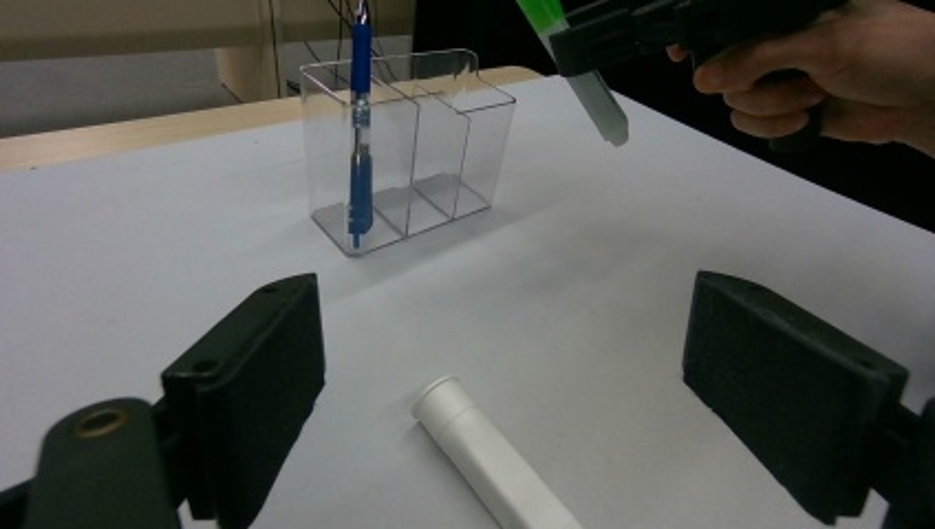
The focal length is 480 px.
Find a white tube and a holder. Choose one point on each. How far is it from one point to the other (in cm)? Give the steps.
White tube: pixel (523, 505), depth ≈ 17.9 cm
Holder: pixel (439, 111), depth ≈ 27.5 cm
Gap in the image plane ≈ 18.3 cm
Depth gap = 27.5 - 17.9 = 9.6 cm
Straight-line distance = √(gap in the image plane² + depth gap²) = √(18.3² + 9.6²) = 20.7 cm
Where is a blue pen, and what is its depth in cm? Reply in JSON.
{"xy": [362, 164], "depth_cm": 26.4}
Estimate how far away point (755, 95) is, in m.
0.24
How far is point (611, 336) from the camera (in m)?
0.28
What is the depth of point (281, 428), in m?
0.08
